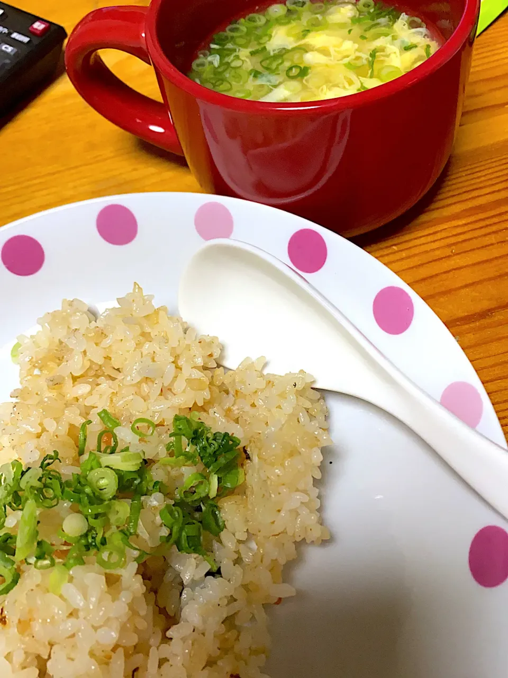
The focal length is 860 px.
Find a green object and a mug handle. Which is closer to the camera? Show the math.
Green object: at (27, 532), depth ~ 24.2 cm
Mug handle: at (108, 83), depth ~ 31.9 cm
Compare the depths: 24.2 < 31.9
Closer to the camera: green object
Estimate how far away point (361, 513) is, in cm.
25.4
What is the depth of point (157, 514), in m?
0.25
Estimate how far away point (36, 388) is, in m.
0.28
